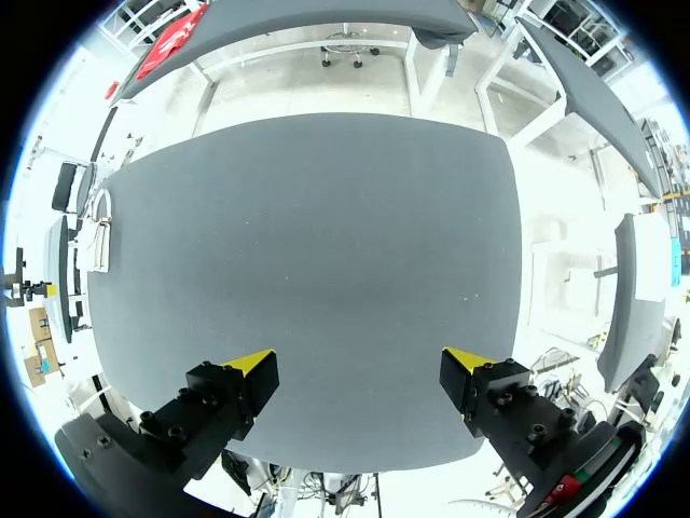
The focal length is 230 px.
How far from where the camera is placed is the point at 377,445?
333mm

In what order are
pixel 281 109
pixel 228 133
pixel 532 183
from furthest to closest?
1. pixel 281 109
2. pixel 532 183
3. pixel 228 133

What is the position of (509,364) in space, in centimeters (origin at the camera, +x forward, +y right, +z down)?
(7.4, 6.4, 4.0)

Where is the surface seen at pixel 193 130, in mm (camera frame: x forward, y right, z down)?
(1059, -1148, -966)

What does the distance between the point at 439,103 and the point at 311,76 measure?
0.84 meters

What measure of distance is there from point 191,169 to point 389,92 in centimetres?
126.4

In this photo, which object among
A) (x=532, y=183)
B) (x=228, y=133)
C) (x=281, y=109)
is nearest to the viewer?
(x=228, y=133)

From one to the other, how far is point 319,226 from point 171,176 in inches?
14.08

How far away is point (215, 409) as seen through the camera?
63mm

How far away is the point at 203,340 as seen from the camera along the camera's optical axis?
1.087ft

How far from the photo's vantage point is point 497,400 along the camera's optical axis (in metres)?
0.06

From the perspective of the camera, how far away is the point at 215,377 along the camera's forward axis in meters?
0.08

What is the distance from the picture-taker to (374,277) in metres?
0.33

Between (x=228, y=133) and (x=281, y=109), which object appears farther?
(x=281, y=109)

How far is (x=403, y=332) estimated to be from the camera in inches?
13.08

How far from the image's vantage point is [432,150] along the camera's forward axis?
0.33 meters

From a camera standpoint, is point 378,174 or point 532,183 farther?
point 532,183

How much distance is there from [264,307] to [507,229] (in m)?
0.42

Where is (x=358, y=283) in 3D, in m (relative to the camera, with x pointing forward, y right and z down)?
(0.332, 0.001, 0.022)

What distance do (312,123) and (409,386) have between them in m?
0.47

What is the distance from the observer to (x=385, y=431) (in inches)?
13.09

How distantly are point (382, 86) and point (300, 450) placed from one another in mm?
1675

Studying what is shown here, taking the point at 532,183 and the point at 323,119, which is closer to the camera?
the point at 323,119
